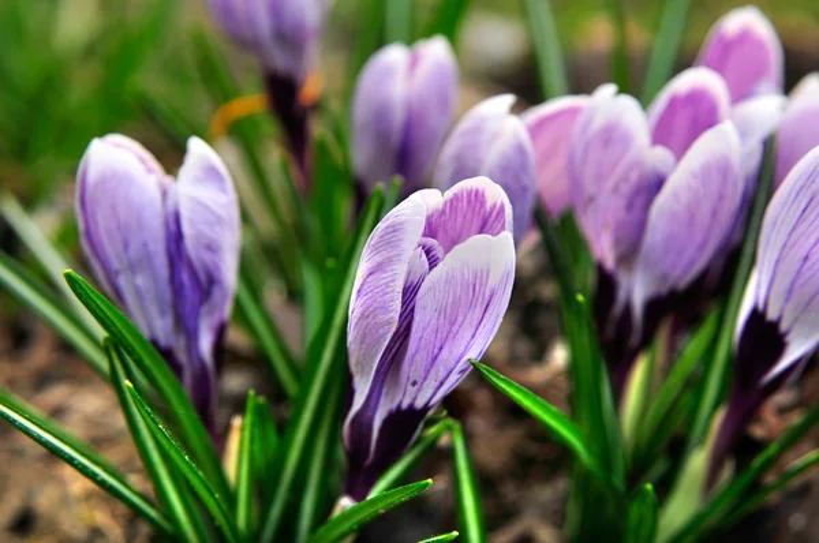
the purple striped petal near (x=127, y=231) - width	14 millimeters
length of the purple striped petal near (x=127, y=231)	37 millimeters
measured depth of the green leaf near (x=732, y=310)	258 millimeters
